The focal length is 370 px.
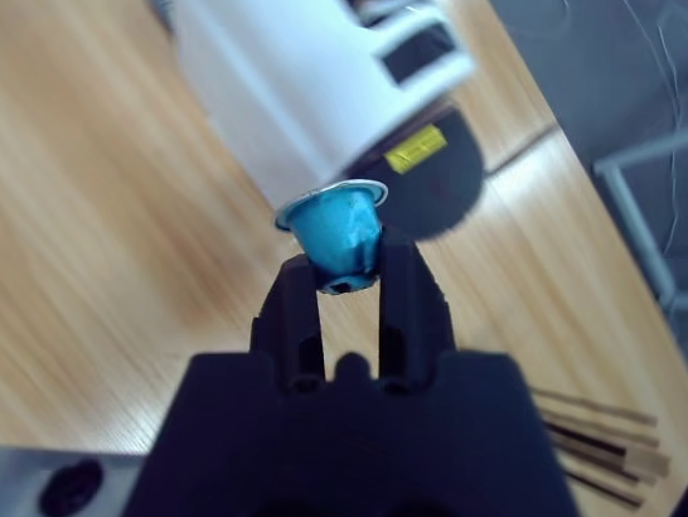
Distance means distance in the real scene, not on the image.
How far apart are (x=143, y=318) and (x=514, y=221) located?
440 mm

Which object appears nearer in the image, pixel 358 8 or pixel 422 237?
pixel 358 8

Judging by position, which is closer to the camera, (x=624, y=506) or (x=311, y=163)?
(x=311, y=163)

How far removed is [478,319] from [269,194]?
28.6 cm

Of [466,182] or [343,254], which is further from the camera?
[466,182]

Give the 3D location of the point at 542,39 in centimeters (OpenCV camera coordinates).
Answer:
(85.7, -94.4, 161.2)

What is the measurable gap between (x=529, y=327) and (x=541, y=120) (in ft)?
0.942

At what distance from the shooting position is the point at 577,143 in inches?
63.85

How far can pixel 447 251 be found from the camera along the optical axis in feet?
1.464

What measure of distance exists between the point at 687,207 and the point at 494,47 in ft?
6.779

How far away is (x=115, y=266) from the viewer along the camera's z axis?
1.068 feet

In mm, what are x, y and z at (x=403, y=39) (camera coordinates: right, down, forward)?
(30, -110, 189)

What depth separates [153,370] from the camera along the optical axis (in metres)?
0.325

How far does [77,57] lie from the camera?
33.5cm

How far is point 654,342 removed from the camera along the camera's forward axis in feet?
1.833

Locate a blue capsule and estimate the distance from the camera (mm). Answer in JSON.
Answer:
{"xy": [338, 227], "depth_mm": 114}

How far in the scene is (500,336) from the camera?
1.510 feet

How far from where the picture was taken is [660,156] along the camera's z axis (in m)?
1.829
